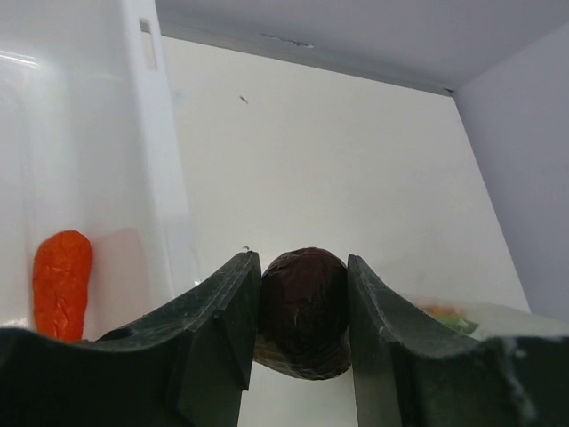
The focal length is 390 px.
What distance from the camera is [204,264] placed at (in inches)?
15.20

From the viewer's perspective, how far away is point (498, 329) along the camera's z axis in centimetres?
32.3

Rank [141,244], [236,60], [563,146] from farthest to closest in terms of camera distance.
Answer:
[563,146], [236,60], [141,244]

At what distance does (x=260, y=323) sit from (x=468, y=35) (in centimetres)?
72.1

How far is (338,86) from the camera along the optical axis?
23.77 inches

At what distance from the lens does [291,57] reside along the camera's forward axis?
1.849ft

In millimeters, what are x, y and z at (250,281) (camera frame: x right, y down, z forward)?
(-11, 22, 124)

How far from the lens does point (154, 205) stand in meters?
0.227

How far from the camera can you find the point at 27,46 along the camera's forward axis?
348 mm

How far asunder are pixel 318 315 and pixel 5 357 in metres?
0.112

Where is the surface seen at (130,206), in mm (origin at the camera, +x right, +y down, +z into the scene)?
(-100, -4, 260)

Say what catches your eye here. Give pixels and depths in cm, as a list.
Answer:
- orange-red wrinkled pod (61, 285): 28.7 cm

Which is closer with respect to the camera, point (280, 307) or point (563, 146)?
point (280, 307)

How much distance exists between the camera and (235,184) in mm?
436

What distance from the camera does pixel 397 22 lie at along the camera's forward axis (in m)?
0.599

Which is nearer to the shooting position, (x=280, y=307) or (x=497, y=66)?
(x=280, y=307)

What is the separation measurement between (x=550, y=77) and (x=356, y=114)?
438 mm

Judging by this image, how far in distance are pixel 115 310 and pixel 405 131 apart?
563 millimetres
